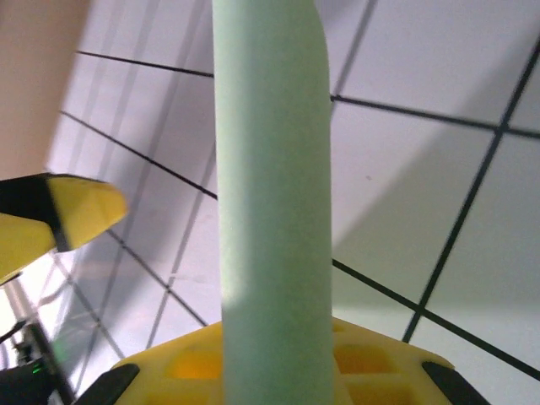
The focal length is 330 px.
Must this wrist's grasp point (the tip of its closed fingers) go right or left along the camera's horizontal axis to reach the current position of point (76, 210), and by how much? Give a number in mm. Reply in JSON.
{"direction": "left", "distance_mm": 150}

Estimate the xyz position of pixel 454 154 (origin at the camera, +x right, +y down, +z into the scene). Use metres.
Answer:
(0.097, -0.027, 0.174)

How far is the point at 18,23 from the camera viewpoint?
0.535 m

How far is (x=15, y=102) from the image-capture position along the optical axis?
0.564 m

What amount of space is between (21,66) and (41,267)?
337 millimetres

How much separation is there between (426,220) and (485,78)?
78mm

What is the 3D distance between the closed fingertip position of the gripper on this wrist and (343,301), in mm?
120

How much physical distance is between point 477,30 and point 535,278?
12.8 cm

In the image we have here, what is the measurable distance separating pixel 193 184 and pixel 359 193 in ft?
0.535

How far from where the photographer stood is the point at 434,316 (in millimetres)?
171

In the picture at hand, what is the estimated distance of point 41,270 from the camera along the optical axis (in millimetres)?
523

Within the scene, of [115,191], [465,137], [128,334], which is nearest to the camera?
[465,137]

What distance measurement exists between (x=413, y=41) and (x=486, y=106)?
60 mm

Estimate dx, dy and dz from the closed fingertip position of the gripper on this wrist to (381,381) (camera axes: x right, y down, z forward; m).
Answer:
(0.017, -0.004, -0.035)

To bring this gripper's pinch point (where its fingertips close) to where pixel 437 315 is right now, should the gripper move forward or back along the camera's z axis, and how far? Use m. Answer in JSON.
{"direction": "forward", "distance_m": 0.077}

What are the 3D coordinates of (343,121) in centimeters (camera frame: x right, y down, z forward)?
(4.9, -5.6, 21.8)

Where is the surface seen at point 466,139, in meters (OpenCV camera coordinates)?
(0.102, -0.035, 0.172)

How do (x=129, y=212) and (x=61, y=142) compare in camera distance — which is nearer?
(x=129, y=212)

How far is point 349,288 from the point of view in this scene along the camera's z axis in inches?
7.93

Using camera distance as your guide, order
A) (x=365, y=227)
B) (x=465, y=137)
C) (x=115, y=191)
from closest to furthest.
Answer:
(x=465, y=137) < (x=365, y=227) < (x=115, y=191)

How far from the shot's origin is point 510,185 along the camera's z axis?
15.7 cm

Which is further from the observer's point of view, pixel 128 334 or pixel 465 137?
pixel 128 334

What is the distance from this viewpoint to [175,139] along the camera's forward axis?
335mm

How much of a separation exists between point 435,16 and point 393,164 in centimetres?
8.8

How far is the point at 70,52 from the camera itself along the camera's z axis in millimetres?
563

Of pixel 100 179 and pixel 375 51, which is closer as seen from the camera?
pixel 375 51

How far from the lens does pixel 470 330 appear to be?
0.526 ft
